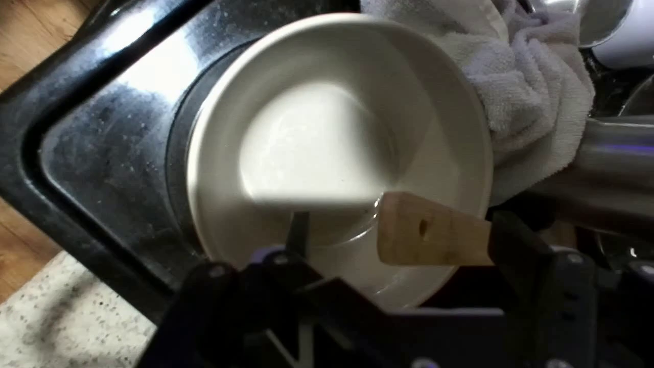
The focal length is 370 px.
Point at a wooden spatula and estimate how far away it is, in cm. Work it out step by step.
Position in the image: (430, 234)
Edges: (434, 202), (434, 264)
Apparent span = 264 - 202 = 62 px
Physical span ~ 2.6 cm
Distance from the camera = focal length * physical span / apparent span = 370 * 2.6 / 62 = 15.5 cm
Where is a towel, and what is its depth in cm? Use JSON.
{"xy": [545, 106], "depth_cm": 20.4}
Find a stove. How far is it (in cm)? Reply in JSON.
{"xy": [98, 110], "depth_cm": 22.9}
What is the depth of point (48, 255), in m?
1.058
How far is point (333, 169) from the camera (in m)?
0.255
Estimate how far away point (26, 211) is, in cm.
21.8
